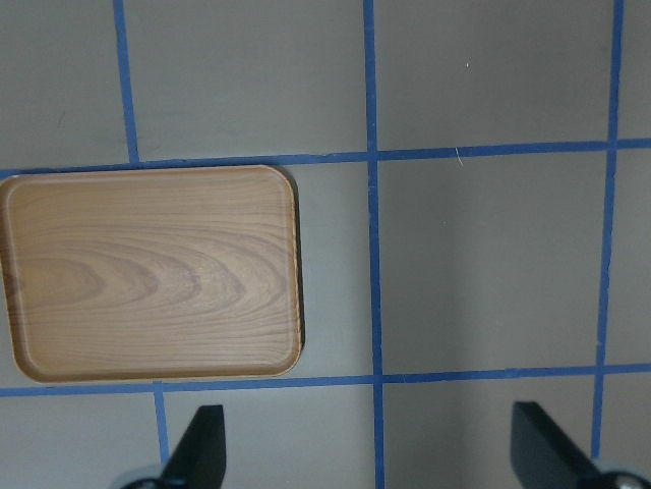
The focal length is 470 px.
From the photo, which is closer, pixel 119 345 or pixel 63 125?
pixel 63 125

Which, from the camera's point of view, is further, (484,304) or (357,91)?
(484,304)

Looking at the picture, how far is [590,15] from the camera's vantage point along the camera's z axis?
456 mm

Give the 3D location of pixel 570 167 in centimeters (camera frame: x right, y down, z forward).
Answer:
(24.5, -7.7, 47.9)

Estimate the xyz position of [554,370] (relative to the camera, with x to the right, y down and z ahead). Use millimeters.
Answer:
(246, 139, 514)

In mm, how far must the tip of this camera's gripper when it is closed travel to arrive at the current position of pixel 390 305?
348

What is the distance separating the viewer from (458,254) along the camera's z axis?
495 millimetres

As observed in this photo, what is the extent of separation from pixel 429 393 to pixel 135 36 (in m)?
0.481

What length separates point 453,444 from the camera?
52.9 cm

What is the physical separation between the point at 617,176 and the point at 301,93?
1.094 feet

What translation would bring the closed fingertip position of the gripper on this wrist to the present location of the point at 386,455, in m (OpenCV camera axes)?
(0.051, 0.181, 0.372)

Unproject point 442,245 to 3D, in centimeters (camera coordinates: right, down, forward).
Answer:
(11.8, 0.2, 49.3)

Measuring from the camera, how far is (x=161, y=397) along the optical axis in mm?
522

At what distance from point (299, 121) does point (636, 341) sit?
1.412 feet

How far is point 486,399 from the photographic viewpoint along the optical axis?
520mm

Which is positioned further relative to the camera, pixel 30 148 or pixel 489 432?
pixel 489 432

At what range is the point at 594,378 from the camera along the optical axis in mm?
515

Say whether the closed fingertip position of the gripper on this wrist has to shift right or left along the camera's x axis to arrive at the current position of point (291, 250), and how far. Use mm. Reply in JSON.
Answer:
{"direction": "left", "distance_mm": 52}

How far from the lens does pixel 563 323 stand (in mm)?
506

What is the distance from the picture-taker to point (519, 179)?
48.2cm

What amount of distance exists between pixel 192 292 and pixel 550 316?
38.4cm

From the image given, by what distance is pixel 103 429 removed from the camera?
0.529m

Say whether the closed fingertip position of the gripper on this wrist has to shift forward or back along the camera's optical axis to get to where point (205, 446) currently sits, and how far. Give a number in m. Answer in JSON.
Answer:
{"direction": "back", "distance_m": 0.035}

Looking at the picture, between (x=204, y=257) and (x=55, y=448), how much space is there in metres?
0.287

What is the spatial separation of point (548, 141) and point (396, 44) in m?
0.182
